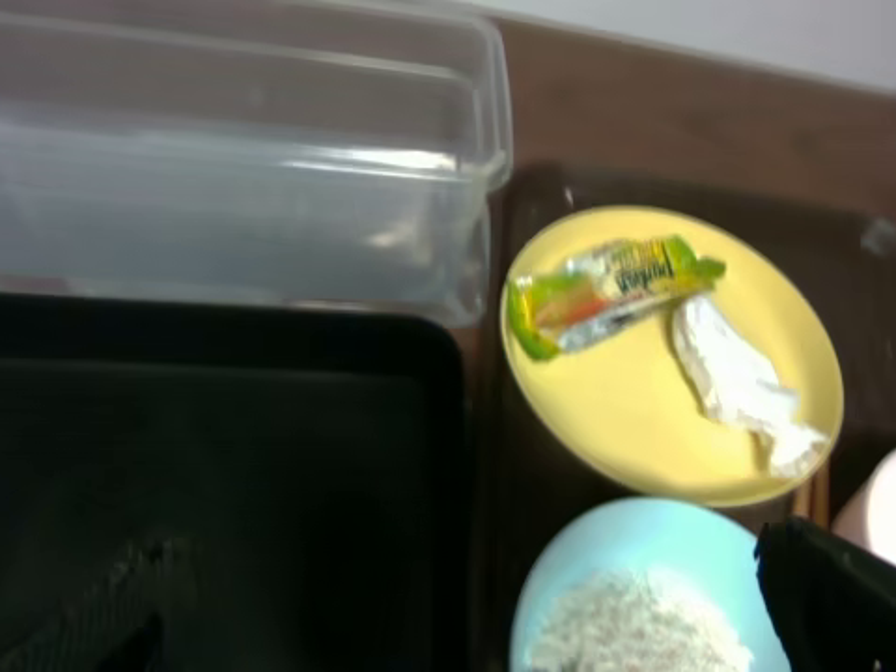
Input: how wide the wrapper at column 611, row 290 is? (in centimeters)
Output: 4.9 centimeters
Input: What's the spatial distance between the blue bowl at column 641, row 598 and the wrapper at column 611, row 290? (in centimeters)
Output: 15.9 centimeters
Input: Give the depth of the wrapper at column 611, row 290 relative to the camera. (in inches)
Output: 13.3 inches
